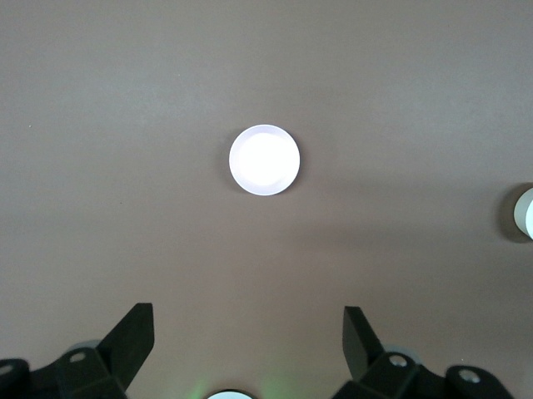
Relative to where the jaws point in the wrist view, the white bowl at 264,160 is 10.1 centimeters up.
The left/right gap between the gripper fingers and the white bowl at 264,160 measures 0.1 centimeters right.
